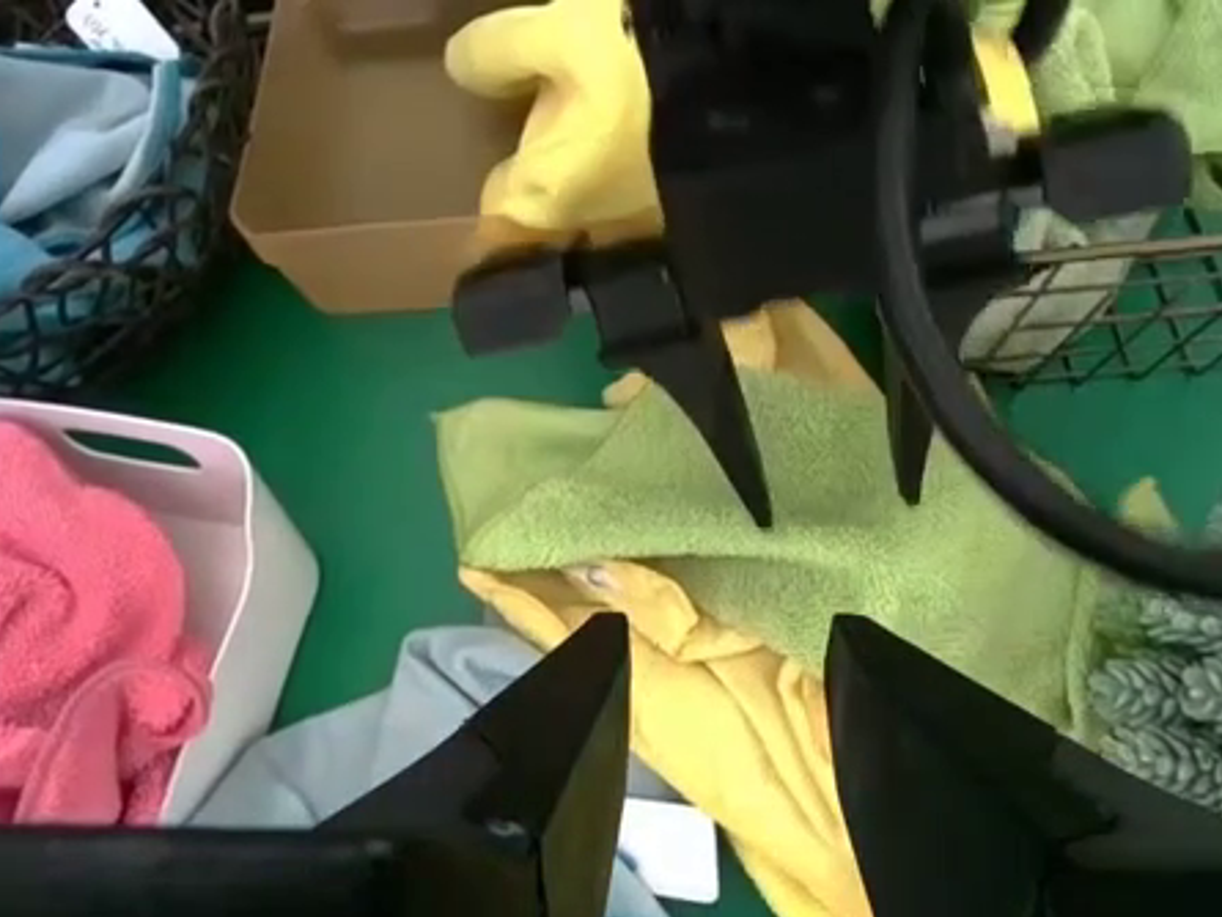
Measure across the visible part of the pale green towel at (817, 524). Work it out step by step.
Physical size: about 26.3 cm
Edge pixels: (439, 434), (1091, 590)
Size in pixels = sqrt((1091 - 439)^2 + (590 - 434)^2) = 670 px
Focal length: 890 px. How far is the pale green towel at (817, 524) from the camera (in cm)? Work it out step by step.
Distance = focal length * physical size / size in pixels = 890 * 26.3 / 670 = 34.9 cm
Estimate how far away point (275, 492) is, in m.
0.397
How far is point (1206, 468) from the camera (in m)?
0.367
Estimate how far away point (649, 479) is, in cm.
31.1
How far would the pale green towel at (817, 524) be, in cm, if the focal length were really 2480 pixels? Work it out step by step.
Distance = focal length * physical size / size in pixels = 2480 * 26.3 / 670 = 97.3 cm
